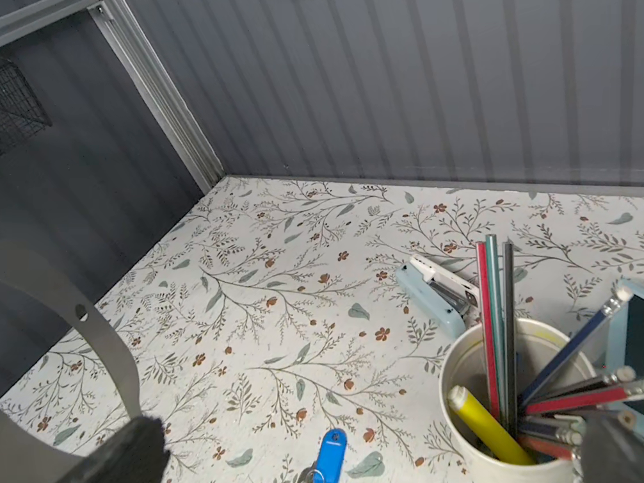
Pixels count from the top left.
To separate the stapler from the gripper, is it good advice to move the stapler toward the camera image's right? Return JSON.
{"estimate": "yes"}
If you faced the camera, which of your ears, left or right, would be nearer to the stapler? Return JSON.
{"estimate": "left"}
